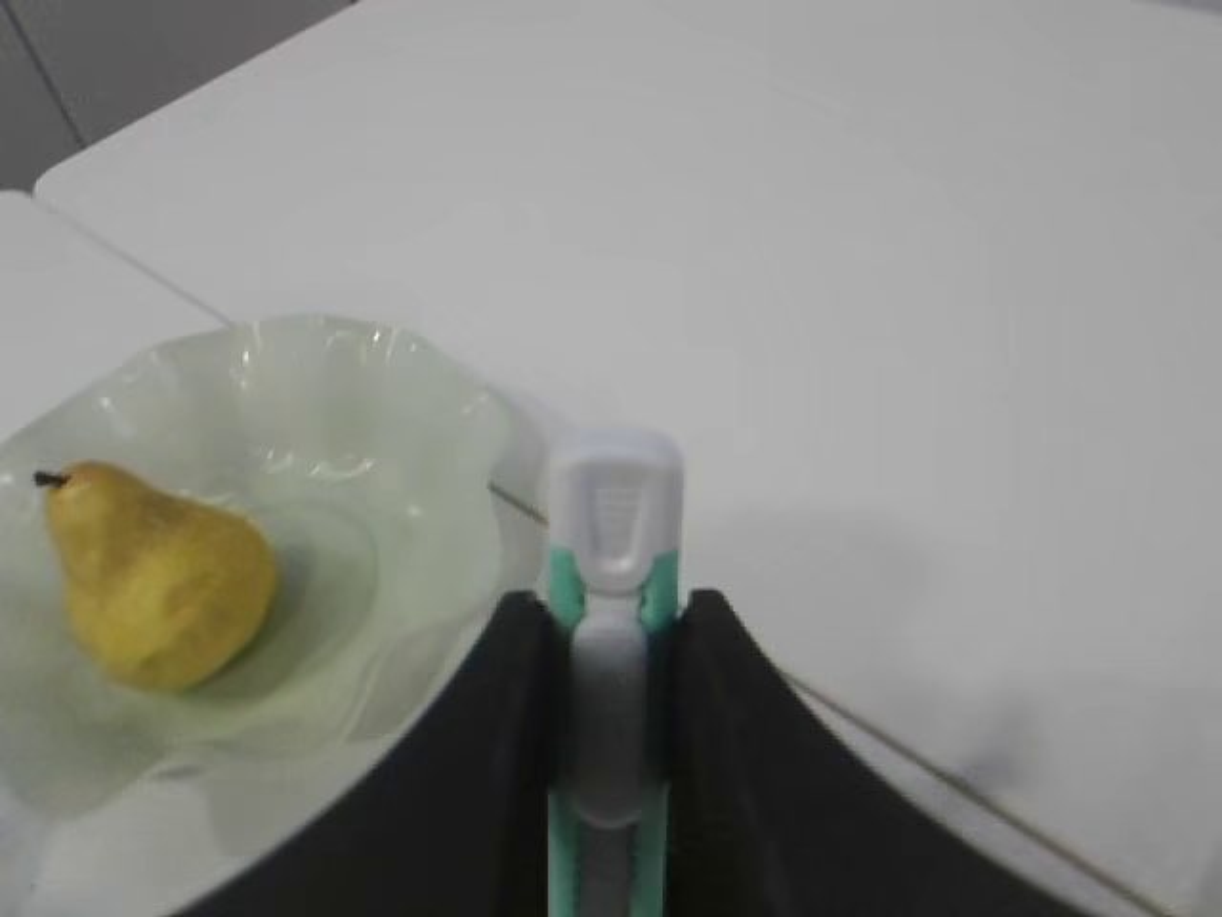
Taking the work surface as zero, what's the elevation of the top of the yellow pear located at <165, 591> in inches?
3.5 inches
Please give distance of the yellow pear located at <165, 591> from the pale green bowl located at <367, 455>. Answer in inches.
4.6 inches
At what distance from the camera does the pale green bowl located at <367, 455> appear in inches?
16.7 inches
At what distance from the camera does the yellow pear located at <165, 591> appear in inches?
12.8 inches
